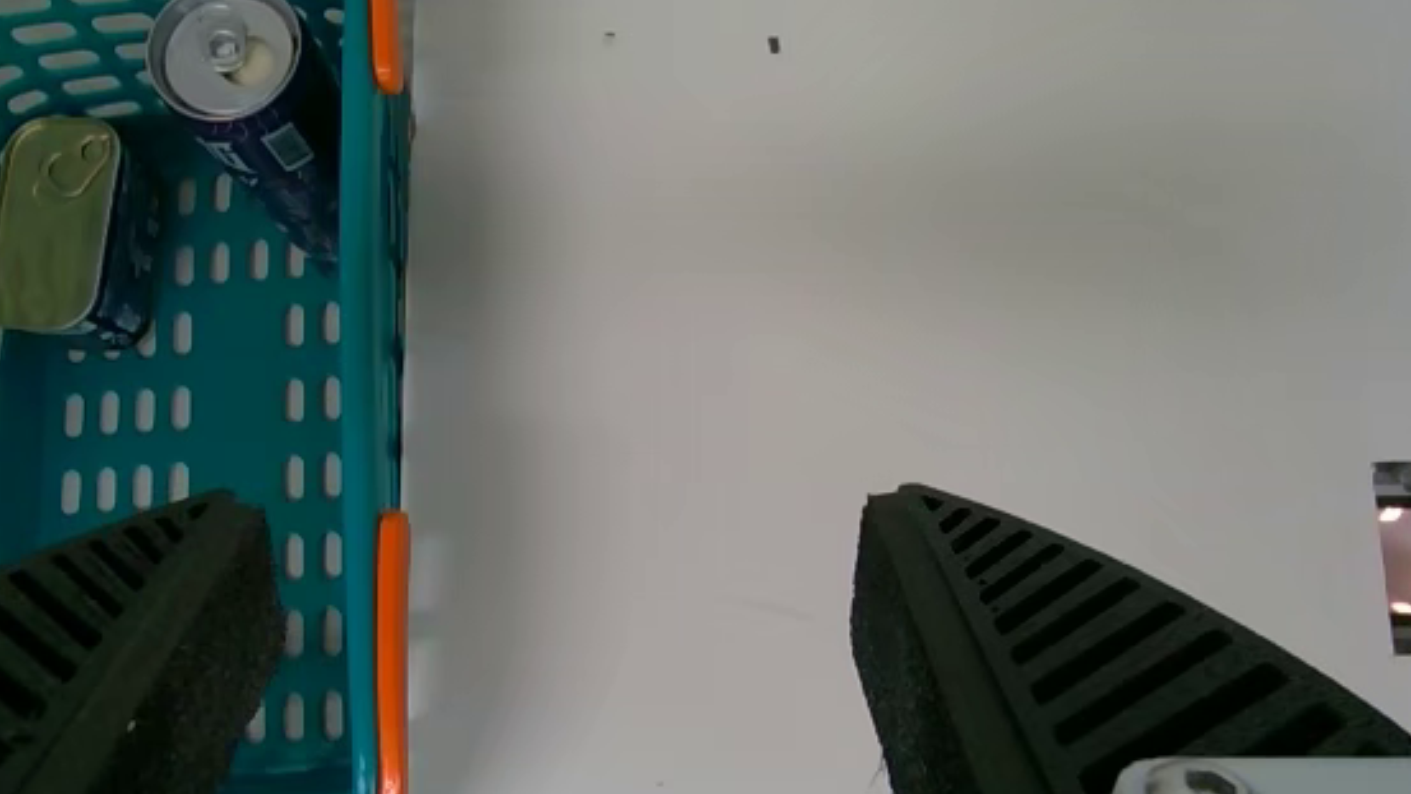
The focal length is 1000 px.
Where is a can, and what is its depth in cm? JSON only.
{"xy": [233, 59], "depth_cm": 34.1}
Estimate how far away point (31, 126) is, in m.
0.454
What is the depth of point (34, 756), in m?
0.076
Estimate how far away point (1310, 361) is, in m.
0.322
